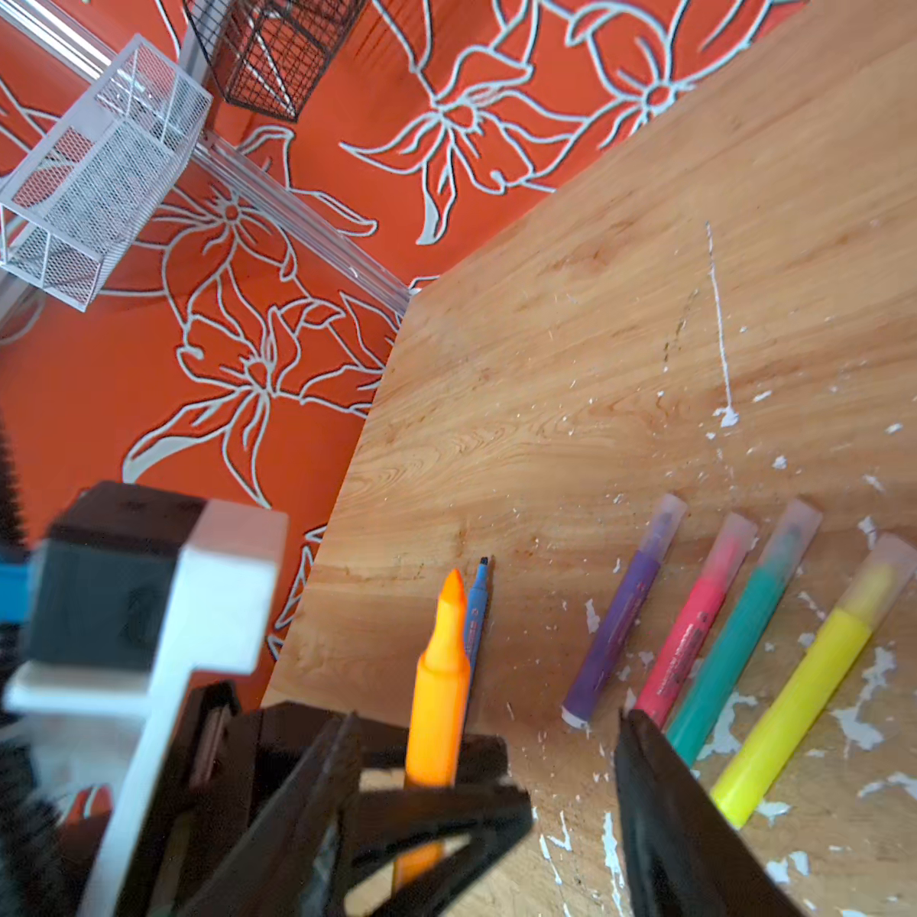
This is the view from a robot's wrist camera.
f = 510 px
To bring the purple pen at (606, 651) and the gripper together by moving only the gripper, which way should it go in the camera view: left or right?
Answer:
right
When pixel columns are numbered from the right, which object has the smaller column index, the purple pen at (606, 651) or the yellow pen at (886, 571)?
Answer:
the yellow pen
